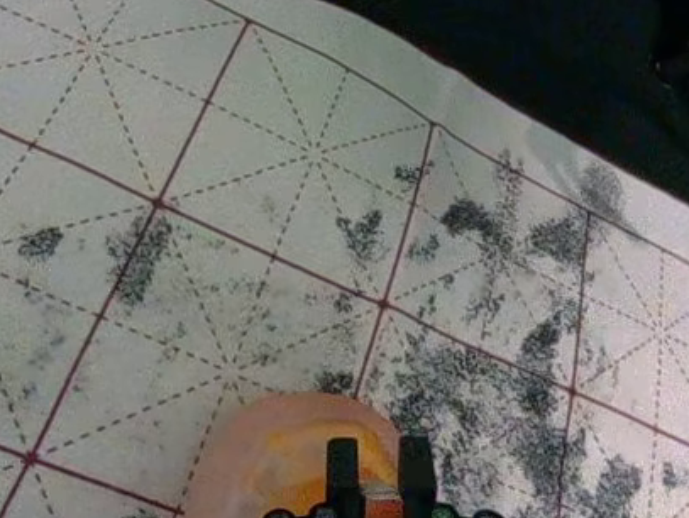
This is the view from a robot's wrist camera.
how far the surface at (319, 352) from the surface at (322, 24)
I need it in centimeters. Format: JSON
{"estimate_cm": 16.0}
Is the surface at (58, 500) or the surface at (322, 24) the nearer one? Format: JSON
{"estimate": "surface at (58, 500)"}
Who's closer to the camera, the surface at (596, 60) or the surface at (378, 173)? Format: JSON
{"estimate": "surface at (378, 173)"}
